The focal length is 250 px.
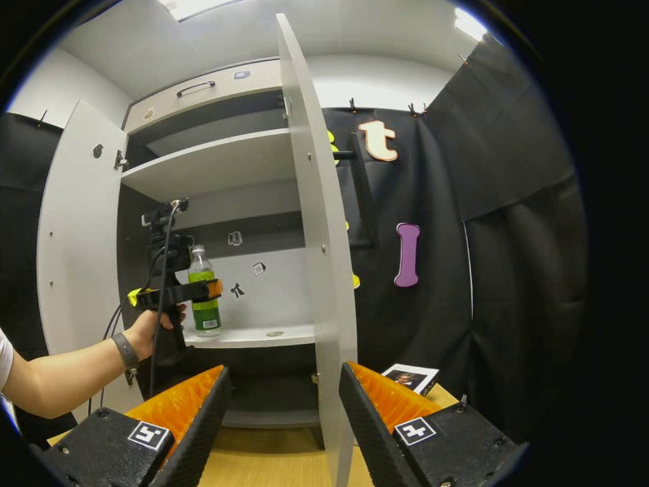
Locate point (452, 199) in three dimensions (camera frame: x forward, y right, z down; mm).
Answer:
(1017, 615, -258)

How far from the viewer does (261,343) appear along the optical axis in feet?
1.329

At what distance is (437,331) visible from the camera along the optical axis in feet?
3.151

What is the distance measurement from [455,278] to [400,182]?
1.721 feet

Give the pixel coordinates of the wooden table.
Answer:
[276, 475]

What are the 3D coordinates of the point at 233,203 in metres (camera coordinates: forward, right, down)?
(0.722, -0.274, -0.150)

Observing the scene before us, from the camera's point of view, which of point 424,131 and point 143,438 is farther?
point 424,131

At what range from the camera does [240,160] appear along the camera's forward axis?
549 mm

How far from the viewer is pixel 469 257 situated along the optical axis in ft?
3.287

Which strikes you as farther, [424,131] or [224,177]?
[424,131]

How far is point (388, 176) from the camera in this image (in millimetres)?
989

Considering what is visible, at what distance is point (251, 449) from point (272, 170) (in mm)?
825

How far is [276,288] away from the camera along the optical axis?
0.701 meters

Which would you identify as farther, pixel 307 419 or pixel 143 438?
pixel 307 419

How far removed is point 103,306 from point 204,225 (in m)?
0.426

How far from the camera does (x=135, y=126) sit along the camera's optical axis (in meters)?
0.444

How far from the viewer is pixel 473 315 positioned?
3.189 feet

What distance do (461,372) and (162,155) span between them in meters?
1.701

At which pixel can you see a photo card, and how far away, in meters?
(410, 377), 0.513 meters
